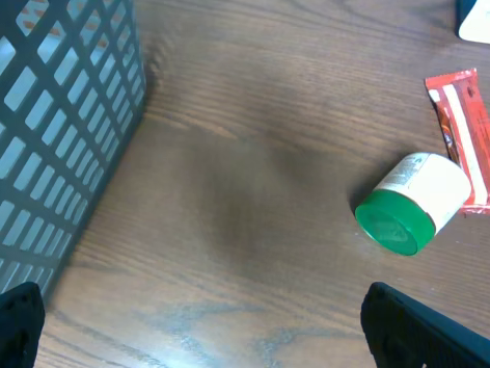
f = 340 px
Is the green cap leftwards compared to the claw?
A. No
B. Yes
A.
how far in front of the tool tip is the green cap, along the approach
A. 357 mm
B. 186 mm
B.
